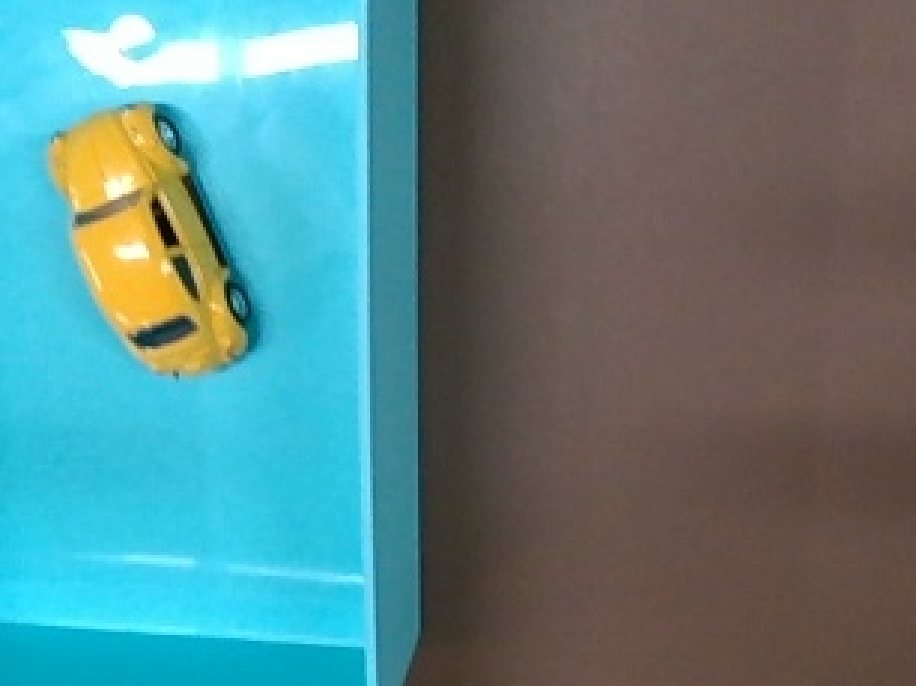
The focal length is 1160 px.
Q: A vertical line starts at the photo's centre and slides sideways. To cross the yellow beetle car before reaching a side edge, which way should it slide, left or right?
A: Left
Q: Counting pixel columns from the left edge, does the yellow beetle car come after the middle column?
A: No
